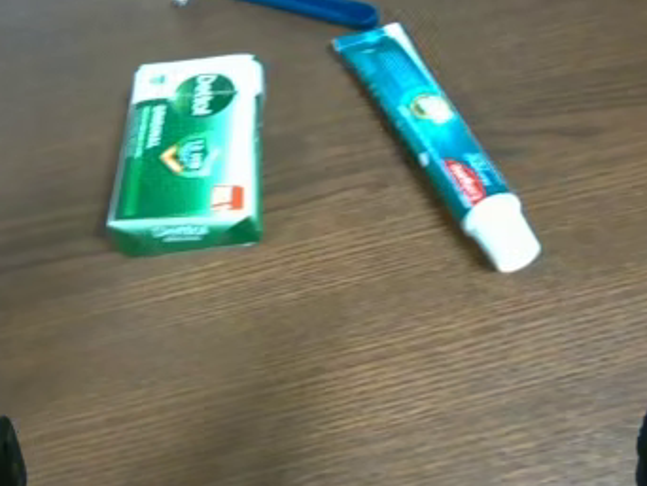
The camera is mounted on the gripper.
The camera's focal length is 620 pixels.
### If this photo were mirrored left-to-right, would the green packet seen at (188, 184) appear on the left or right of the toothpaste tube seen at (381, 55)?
Right.

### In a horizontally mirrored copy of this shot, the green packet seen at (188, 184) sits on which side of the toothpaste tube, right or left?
Right.

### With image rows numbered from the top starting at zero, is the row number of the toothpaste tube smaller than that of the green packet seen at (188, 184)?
Yes.

